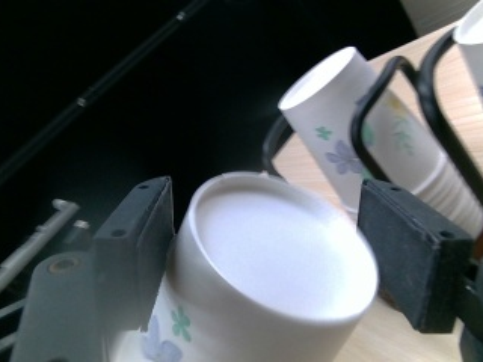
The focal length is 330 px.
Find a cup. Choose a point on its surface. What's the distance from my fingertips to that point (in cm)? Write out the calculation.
Where the fingertips would meet: at (262, 199), depth ≈ 11.2 cm
Cup: at (269, 288), depth ≈ 7.1 cm
Ahead = object depth - fingertip depth = 7.1 - 11.2 = -4.1 cm
Right of the fingertips ≈ -0.2 cm
Down from the fingertips ≈ 1.7 cm
Straight-line distance = √(ahead² + right² + down²) = √((-4.1)² + (-0.2)² + 1.7²) = 4.4 cm
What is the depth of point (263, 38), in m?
1.338
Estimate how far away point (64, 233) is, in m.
0.180
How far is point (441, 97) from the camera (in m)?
0.350
